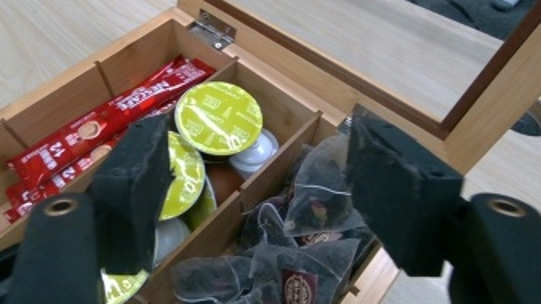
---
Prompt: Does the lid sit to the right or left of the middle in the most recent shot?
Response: right

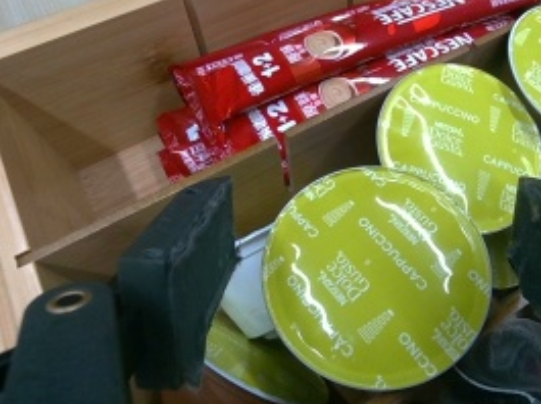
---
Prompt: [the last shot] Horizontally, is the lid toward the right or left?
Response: right

